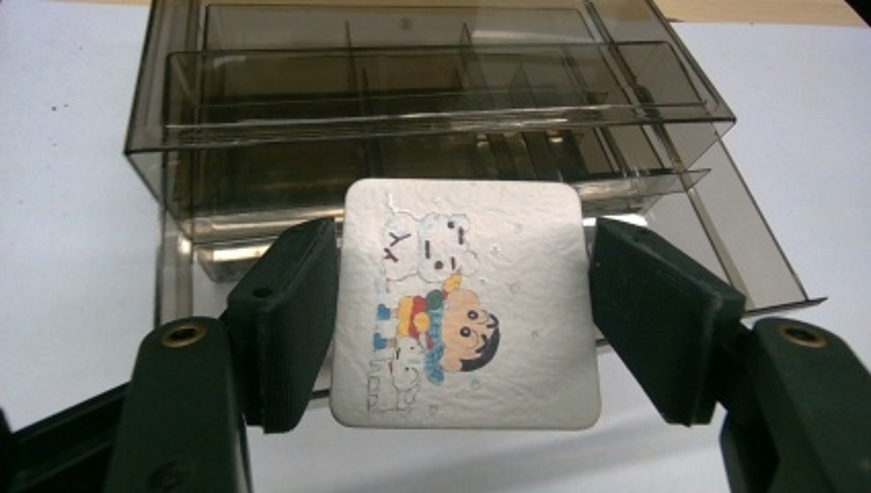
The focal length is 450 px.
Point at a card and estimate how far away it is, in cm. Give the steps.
Pixel: (463, 342)
Endpoints: (339, 302), (587, 306)
Size in the image = sqrt((587 - 339)^2 + (306 - 302)^2) = 248 px
Actual size ≈ 5.5 cm
Depth = focal length * actual size / size in the image = 450 * 5.5 / 248 = 10.0 cm
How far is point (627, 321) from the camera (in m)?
0.09
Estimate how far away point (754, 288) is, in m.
0.18
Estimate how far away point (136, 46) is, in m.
0.30
